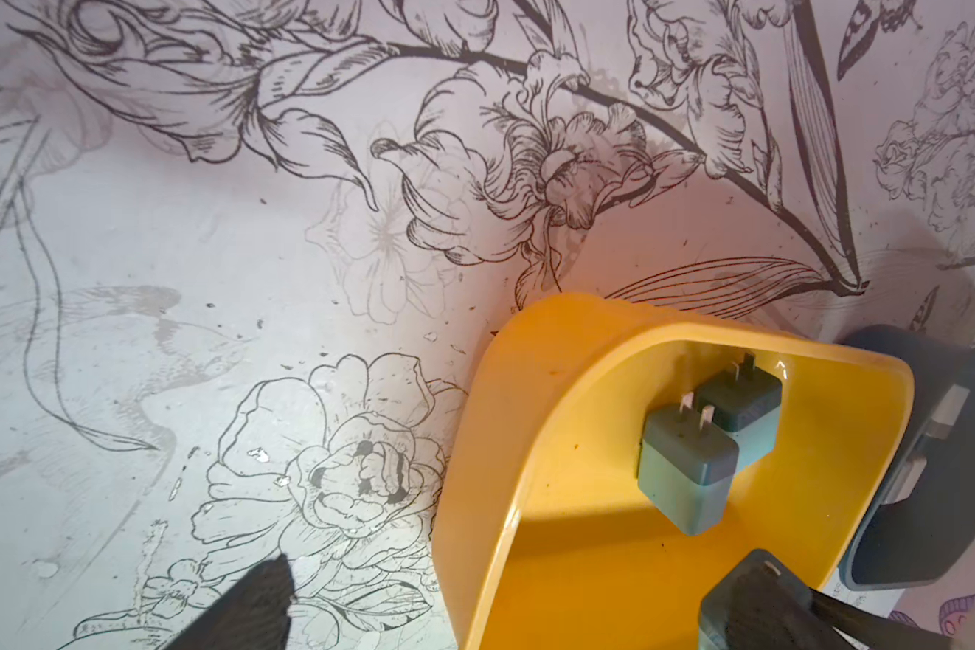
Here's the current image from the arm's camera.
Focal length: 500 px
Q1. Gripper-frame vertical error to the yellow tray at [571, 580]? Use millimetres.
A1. down 146 mm

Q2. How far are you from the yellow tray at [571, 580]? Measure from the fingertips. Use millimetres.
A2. 186 mm

